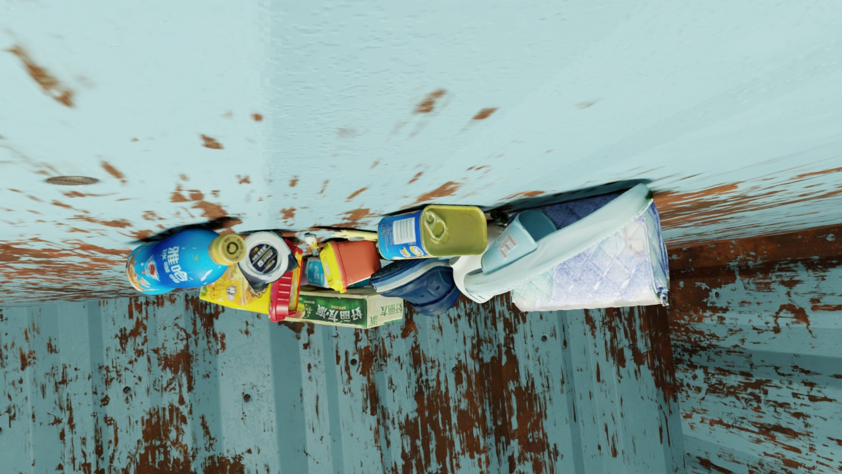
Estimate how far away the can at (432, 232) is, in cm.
69.7
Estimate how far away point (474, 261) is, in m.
0.842
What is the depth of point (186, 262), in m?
0.637
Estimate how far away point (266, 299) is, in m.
0.800
